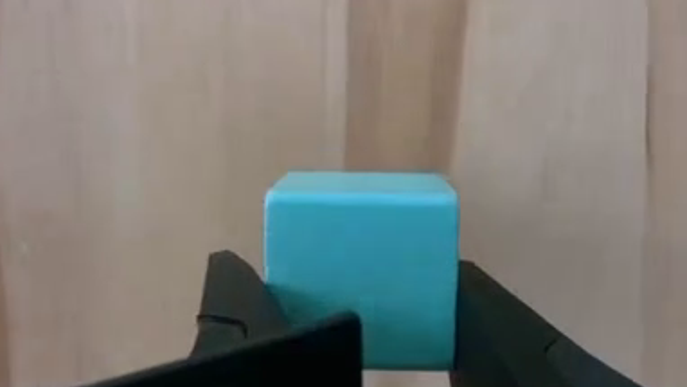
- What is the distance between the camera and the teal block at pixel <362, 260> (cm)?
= 9.0
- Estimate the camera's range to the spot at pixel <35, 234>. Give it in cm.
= 14.0
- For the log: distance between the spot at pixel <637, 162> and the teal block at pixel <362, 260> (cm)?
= 10.0
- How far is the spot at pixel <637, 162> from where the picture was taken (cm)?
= 15.2
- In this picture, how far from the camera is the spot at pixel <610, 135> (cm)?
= 15.2
